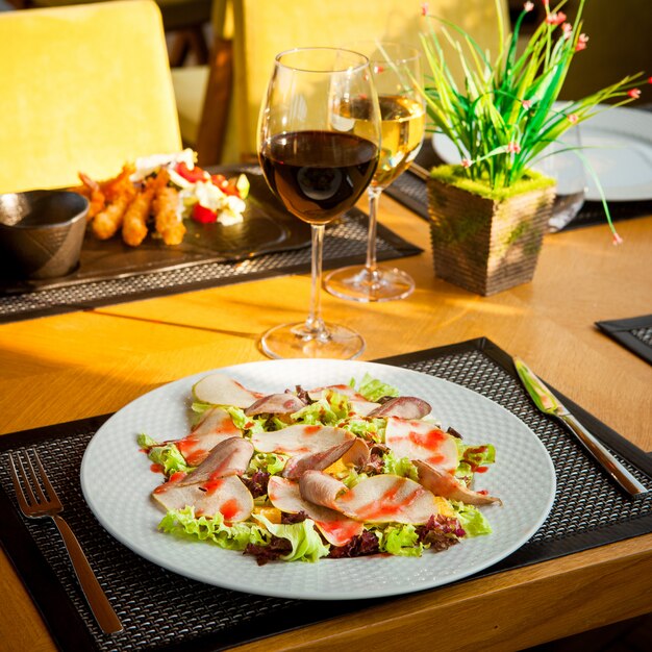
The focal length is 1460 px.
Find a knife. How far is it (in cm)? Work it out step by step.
Position in the image: (576, 429)
Edge pixels: (513, 358), (640, 494)
Apparent size = √((640 − 513)² + (494 − 358)²) = 186 px
Physical size ≈ 12.4 cm
Distance = focal length × physical size ÷ apparent size = 1460 × 12.4 ÷ 186 = 97.3 cm
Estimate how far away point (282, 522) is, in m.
0.830
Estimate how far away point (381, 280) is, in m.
1.226
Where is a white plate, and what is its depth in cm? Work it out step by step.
Position in the image: (327, 577)
Edge pixels: (81, 485), (552, 490)
Apparent size = √((552 − 81)² + (490 − 485)²) = 471 px
Physical size ≈ 27.7 cm
Distance = focal length × physical size ÷ apparent size = 1460 × 27.7 ÷ 471 = 85.9 cm
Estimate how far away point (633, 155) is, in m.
1.506
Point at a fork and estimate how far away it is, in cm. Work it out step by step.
Position in the image: (51, 509)
Edge pixels: (16, 455), (116, 632)
Apparent size = √((116 − 16)² + (632 − 455)²) = 203 px
Physical size ≈ 11.8 cm
Distance = focal length × physical size ÷ apparent size = 1460 × 11.8 ÷ 203 = 84.9 cm
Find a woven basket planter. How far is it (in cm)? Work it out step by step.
Position in the image: (486, 236)
Edge pixels: (431, 235), (543, 236)
Apparent size = √((543 − 431)² + (236 − 235)²) = 112 px
Physical size ≈ 9.1 cm
Distance = focal length × physical size ÷ apparent size = 1460 × 9.1 ÷ 112 = 118.6 cm
